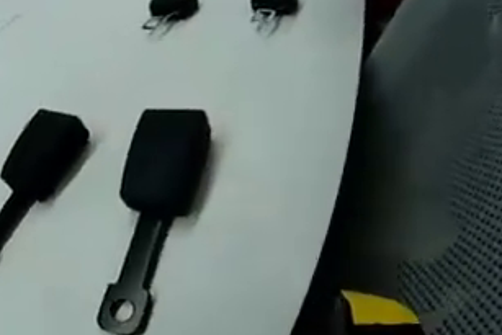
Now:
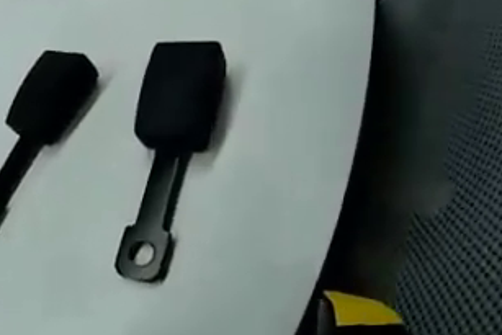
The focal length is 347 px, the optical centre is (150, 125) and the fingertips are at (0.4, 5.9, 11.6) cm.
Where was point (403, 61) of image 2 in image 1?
[389, 113]
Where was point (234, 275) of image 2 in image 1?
[210, 332]
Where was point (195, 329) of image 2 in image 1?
out of view
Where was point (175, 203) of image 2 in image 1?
[156, 264]
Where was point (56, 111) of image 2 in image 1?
[48, 170]
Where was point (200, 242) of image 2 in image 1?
[179, 299]
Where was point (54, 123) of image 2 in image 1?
[46, 180]
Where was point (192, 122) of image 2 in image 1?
[174, 189]
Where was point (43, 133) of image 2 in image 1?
[35, 189]
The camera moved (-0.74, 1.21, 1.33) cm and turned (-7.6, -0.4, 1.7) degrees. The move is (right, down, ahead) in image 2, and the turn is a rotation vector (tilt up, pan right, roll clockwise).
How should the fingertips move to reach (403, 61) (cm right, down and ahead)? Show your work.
Match in image 1: (389, 113)
Lens distortion: too large to triangulate
Estimated depth ≈ 20.4 cm
Right of the camera ≈ 18.7 cm
Down from the camera ≈ -4.8 cm
Offset = (right, down, depth) - fingertips = (18.7, -4.8, 20.4) - (0.4, 5.9, 11.6) = (18.3, -10.7, 8.8) cm
Between the fingers? no
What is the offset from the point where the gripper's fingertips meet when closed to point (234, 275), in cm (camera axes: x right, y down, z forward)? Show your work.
Match in image 1: (210, 332)
Lens distortion: large, but it mostly cancels out here
Without the rotation = (210, 332) rotated by (7.6, 0.4, -1.7) degrees = (214, 272)
Disparity in x = 214 - 234 = -20 px
Pixels from centre = 214 - 150 = 64 px
Depth = (focal length * move right - pixels from centre * move ahead) / disparity = (347 * (-0.74) - 64 * 1.33) / (-20) = (-256.78 - 85.12) / (-20) = -341.9 / (-20) = 17.1 cm
Right of the camera ≈ 4.5 cm
Down from the camera ≈ 8.1 cm
Offset = (right, down, depth) - fingertips = (4.5, 8.1, 17.1) - (0.4, 5.9, 11.6) = (4.1, 2.2, 5.5) cm
Between the fingers? no
